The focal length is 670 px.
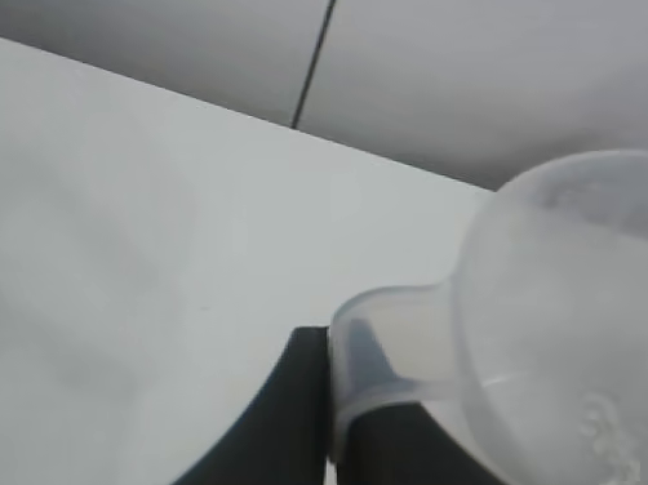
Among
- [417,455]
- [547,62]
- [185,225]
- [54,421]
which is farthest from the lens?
[547,62]

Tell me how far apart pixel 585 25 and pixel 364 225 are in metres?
0.19

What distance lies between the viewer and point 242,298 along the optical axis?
1.121 ft

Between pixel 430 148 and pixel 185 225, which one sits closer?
pixel 185 225

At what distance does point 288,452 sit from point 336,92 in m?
0.43

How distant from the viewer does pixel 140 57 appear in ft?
1.59

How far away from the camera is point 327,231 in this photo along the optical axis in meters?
0.38

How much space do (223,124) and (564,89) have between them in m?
0.23

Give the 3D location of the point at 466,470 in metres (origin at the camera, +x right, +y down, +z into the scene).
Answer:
(0.016, 0.025, 0.076)

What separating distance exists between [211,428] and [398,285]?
13.1 cm

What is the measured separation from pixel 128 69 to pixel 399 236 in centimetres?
24.9

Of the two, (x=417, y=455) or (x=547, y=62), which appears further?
(x=547, y=62)

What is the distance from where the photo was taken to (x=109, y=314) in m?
0.32

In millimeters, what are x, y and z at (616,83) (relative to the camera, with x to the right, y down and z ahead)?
(195, -107, 442)

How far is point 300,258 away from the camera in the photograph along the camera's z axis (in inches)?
14.42

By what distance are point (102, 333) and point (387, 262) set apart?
6.20 inches

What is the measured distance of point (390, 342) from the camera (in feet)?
1.16

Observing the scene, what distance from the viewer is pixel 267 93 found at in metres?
0.50

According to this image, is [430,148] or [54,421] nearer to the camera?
[54,421]

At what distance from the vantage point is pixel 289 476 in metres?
0.07

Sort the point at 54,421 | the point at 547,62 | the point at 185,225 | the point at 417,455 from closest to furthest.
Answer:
the point at 417,455 < the point at 54,421 < the point at 185,225 < the point at 547,62

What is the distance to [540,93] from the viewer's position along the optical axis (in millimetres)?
459

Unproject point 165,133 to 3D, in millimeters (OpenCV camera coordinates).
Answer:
(-92, -64, 391)
